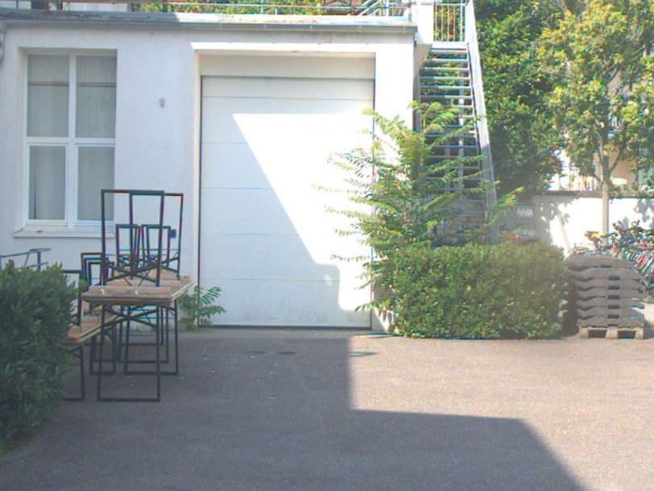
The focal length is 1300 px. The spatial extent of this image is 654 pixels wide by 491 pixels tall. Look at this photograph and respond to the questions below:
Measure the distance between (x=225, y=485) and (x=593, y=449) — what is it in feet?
8.35

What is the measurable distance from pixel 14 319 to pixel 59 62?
1100 cm

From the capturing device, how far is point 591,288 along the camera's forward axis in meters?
16.2

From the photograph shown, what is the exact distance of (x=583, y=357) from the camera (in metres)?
13.9

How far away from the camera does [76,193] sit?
59.3ft

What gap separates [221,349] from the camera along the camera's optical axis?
1395 cm

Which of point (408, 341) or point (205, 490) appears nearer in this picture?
point (205, 490)

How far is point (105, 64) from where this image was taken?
18.3m

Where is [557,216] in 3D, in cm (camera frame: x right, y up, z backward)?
(517, 62, -2892)

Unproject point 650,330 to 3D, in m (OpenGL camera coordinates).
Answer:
(4.28, -1.07, -17.04)

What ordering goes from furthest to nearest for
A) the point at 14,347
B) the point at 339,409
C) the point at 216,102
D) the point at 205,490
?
the point at 216,102, the point at 339,409, the point at 14,347, the point at 205,490

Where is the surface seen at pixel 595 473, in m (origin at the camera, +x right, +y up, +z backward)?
(1.57, -1.27, -7.56)

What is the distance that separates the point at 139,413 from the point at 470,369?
4.12 meters

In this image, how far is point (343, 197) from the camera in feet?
60.3

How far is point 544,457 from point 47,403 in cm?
314

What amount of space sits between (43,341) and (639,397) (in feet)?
17.1

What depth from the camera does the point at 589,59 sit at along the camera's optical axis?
2343 cm

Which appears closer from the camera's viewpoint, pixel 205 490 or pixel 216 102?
pixel 205 490

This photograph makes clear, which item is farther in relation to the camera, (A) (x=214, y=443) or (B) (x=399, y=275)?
(B) (x=399, y=275)

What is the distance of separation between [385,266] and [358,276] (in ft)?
4.25

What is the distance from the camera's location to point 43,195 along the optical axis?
1847 cm

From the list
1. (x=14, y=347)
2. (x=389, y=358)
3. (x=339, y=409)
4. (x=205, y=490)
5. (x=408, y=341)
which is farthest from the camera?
(x=408, y=341)

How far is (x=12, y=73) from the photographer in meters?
17.7
